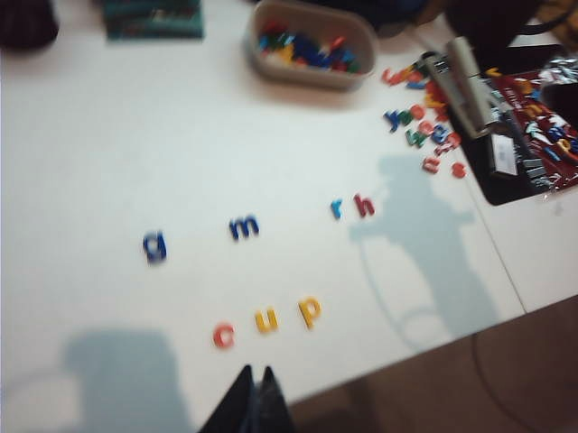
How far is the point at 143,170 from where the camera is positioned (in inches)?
19.45

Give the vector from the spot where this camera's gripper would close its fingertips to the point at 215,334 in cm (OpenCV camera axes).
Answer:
(-8.0, 9.0, 35.4)

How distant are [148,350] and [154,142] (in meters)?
0.246

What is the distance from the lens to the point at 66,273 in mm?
432

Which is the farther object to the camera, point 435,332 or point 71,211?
point 435,332

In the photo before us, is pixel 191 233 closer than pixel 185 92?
Yes

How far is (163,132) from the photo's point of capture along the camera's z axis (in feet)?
1.700

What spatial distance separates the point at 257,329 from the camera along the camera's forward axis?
1.524 ft

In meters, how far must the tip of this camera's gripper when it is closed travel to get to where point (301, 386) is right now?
0.389

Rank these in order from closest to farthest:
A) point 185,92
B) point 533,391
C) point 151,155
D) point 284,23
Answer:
point 151,155 < point 185,92 < point 284,23 < point 533,391

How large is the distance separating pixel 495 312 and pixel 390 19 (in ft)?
1.511

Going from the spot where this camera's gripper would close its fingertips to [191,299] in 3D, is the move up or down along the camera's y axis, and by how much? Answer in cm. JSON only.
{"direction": "down", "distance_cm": 5.4}

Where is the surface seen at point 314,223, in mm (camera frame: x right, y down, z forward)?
(23, 7, 534)

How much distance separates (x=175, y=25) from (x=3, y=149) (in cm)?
26.7

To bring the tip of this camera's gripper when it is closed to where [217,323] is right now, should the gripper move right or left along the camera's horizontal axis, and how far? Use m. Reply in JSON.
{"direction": "left", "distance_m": 0.079}

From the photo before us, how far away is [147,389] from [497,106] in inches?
26.31

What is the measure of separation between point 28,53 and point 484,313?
668 mm

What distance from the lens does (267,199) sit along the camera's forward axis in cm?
52.7

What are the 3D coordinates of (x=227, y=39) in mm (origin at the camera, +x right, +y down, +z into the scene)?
(-101, -258, 595)

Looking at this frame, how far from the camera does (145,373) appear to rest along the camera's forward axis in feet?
1.374

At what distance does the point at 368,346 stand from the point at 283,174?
0.243 meters

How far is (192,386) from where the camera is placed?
426 millimetres

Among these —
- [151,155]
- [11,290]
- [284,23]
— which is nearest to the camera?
[11,290]

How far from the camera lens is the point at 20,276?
0.420m

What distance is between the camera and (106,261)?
447 mm

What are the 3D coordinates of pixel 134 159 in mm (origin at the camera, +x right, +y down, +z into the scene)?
(-196, -70, 496)

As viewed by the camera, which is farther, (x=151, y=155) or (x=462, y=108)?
(x=462, y=108)
